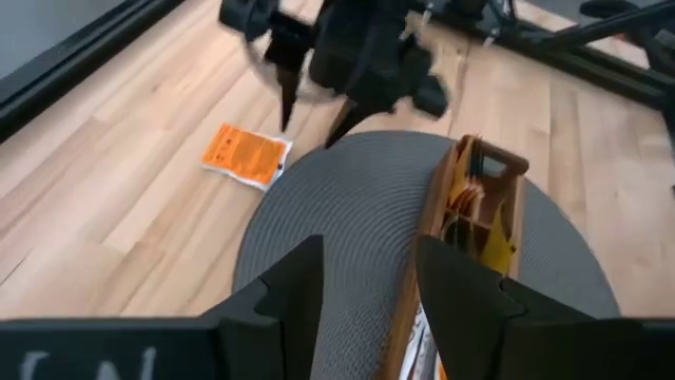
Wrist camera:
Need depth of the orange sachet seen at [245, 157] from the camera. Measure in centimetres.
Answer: 34.0 centimetres
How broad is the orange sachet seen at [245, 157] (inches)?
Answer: 3.1 inches
